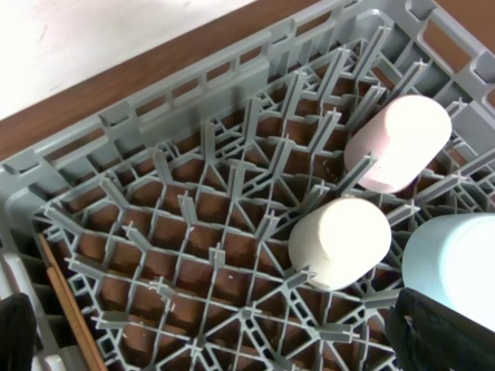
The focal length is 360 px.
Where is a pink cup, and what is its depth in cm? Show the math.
Pixel: (399, 138)
Endpoints: (358, 183), (438, 103)
Apparent size = sqrt((438 - 358)**2 + (183 - 103)**2) = 113 px
Actual size ~ 10.2 cm
Distance from the camera = focal length * actual size / apparent size = 360 * 10.2 / 113 = 32.5 cm
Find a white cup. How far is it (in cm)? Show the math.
Pixel: (340, 243)
Endpoints: (303, 269), (380, 210)
Apparent size = sqrt((380 - 303)**2 + (269 - 210)**2) = 97 px
Actual size ~ 8.0 cm
Distance from the camera = focal length * actual size / apparent size = 360 * 8.0 / 97 = 29.7 cm
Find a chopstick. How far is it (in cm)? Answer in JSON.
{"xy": [77, 328], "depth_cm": 33.8}
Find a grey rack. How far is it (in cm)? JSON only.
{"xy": [10, 193], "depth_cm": 34.8}
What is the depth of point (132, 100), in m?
0.340
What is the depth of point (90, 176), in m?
0.404
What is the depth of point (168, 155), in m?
0.413
